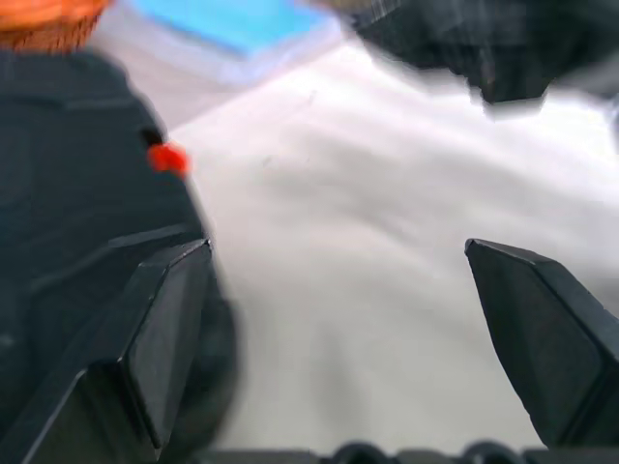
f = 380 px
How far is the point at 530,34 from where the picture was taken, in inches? About 5.2 in from the camera.
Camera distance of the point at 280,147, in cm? Looks like 30.2 cm.
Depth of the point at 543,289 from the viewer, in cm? It's roughly 7.3 cm from the lens.
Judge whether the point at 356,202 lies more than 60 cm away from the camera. Nope
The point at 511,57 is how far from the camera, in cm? Roughly 13.8 cm.
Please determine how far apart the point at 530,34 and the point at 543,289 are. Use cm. They're about 10.5 cm apart.
